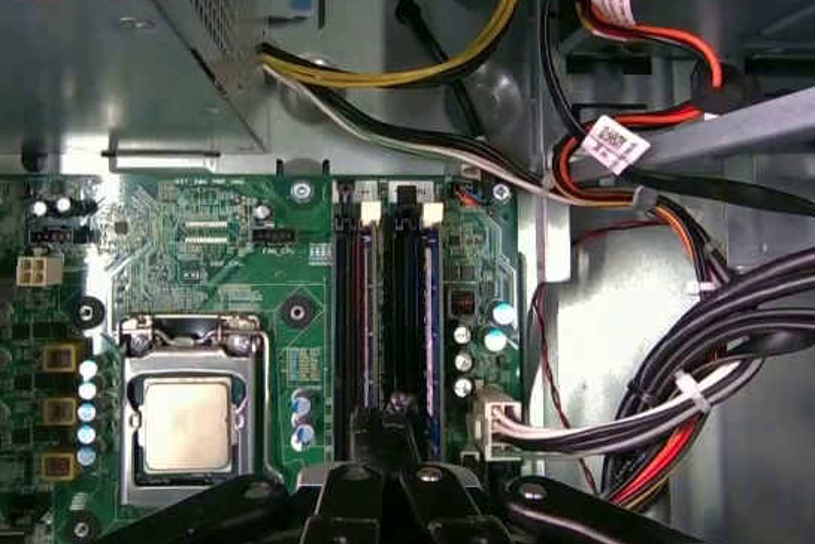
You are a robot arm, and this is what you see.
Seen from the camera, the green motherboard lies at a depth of 21 cm.
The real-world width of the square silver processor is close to 3 cm.
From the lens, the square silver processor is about 20 cm away.
